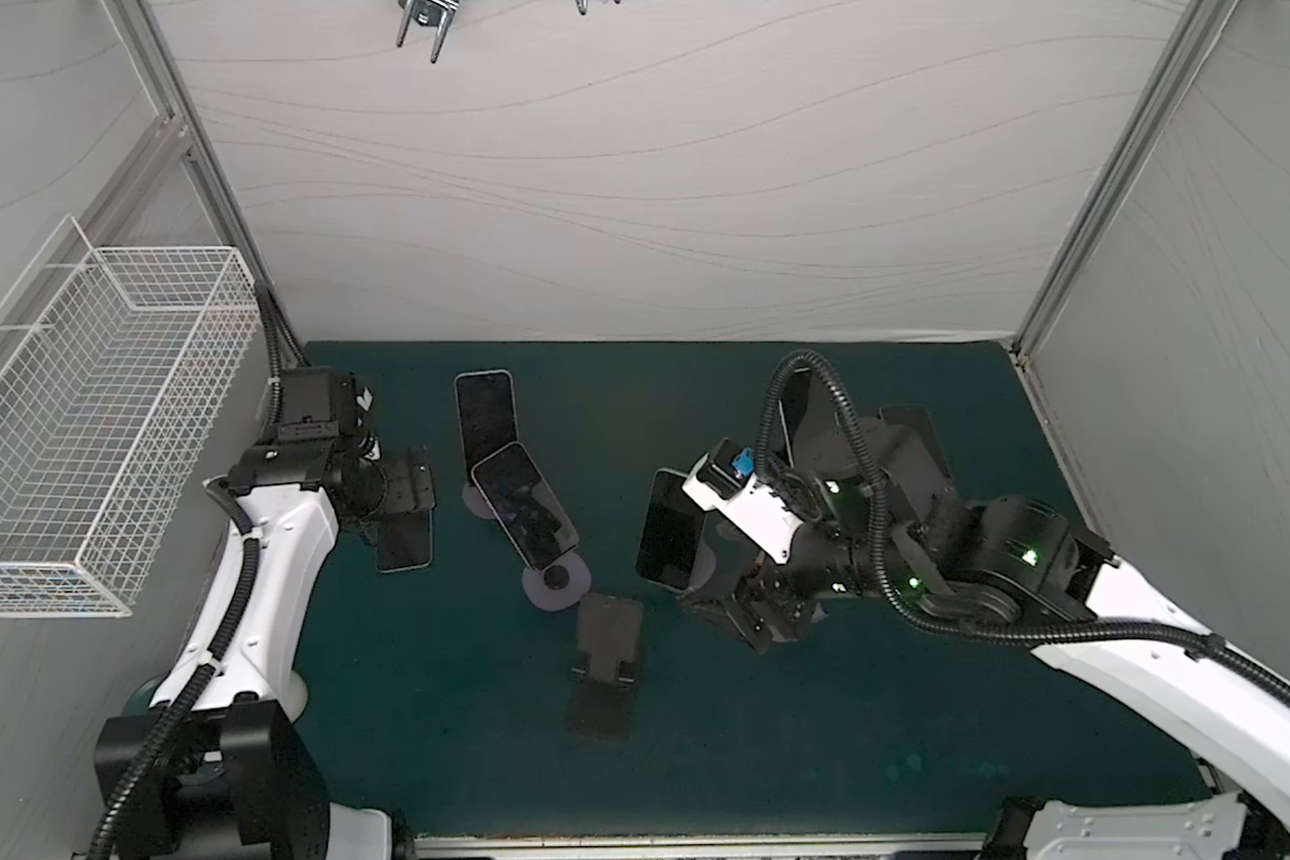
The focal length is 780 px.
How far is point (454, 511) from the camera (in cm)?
104.3
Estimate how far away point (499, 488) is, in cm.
89.7
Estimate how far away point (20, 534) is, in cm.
65.2
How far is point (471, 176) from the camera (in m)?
1.04
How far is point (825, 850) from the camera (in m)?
0.79
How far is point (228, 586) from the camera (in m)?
0.49
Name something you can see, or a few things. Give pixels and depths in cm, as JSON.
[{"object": "black stand", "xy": [605, 712], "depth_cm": 87.1}, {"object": "white phone", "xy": [819, 451], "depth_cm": 51.3}, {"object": "purple round stand", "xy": [564, 584], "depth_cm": 97.5}, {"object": "white wire basket", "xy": [41, 474], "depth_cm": 69.2}]
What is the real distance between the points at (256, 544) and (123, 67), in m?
0.69
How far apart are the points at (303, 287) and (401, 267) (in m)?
0.16
